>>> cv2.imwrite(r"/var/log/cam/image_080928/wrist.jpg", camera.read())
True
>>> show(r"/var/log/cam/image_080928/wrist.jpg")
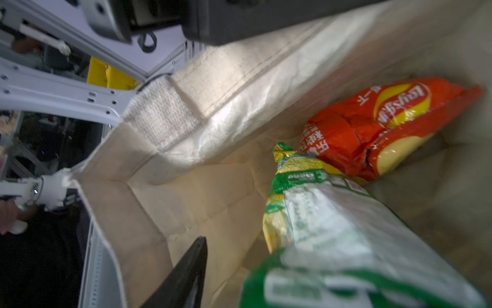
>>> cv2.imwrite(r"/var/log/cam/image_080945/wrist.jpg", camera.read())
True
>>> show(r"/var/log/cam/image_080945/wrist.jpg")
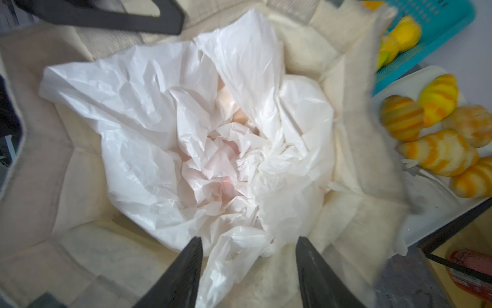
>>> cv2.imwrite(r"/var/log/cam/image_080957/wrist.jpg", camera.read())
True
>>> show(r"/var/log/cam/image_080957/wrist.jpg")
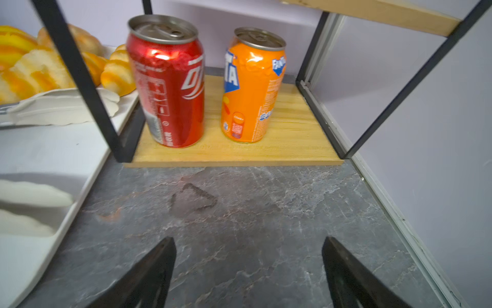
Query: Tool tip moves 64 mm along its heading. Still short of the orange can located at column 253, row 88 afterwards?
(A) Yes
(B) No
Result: A
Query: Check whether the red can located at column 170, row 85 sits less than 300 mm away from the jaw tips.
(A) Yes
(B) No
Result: A
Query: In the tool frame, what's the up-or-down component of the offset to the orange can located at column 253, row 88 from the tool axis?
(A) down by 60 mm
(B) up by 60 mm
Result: B
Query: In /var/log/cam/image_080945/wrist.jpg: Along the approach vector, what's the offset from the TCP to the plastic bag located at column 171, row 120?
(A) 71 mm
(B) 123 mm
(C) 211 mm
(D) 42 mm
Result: A
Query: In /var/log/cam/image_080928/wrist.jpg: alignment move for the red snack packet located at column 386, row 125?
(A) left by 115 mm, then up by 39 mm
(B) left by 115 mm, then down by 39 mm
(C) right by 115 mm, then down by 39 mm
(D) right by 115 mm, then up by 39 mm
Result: D
